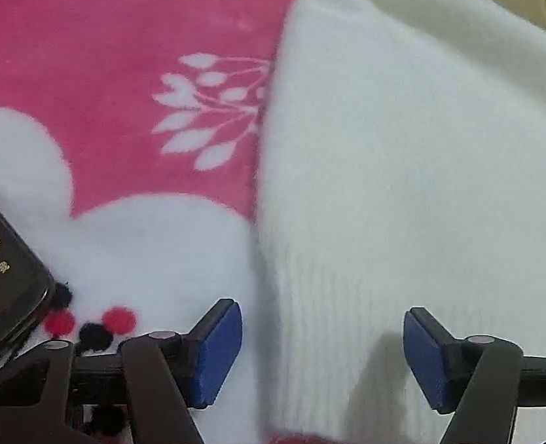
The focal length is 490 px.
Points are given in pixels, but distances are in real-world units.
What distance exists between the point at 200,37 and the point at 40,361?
0.197m

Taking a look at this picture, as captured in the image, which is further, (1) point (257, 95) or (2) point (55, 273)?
(1) point (257, 95)

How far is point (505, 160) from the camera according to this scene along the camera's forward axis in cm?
24.5

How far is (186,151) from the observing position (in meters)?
0.194

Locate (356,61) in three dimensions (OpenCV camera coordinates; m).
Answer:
(0.043, -0.083, 0.244)

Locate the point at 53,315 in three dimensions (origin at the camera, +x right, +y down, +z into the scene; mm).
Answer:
(-70, 30, 144)

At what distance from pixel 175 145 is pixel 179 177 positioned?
0.64 inches

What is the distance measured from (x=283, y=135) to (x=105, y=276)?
97mm

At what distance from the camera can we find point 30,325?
13.8 cm

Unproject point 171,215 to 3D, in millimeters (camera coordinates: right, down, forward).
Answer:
(-36, -2, 175)

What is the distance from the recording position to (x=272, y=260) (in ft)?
0.566

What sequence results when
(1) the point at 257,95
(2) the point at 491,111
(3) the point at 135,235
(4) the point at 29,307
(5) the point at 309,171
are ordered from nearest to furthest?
(4) the point at 29,307 < (3) the point at 135,235 < (5) the point at 309,171 < (1) the point at 257,95 < (2) the point at 491,111

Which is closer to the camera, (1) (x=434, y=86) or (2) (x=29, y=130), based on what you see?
(2) (x=29, y=130)

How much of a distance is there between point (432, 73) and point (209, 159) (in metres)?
0.150

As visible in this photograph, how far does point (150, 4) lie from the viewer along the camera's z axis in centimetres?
24.9

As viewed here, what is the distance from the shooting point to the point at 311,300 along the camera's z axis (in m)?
0.163

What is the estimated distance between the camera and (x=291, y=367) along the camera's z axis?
0.149 m

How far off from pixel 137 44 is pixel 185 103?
47 mm

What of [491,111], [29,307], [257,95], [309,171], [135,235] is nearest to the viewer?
[29,307]

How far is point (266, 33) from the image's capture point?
0.876 feet

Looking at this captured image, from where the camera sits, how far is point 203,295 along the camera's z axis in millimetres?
161

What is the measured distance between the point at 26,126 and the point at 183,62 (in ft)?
0.278

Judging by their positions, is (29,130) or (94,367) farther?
(29,130)
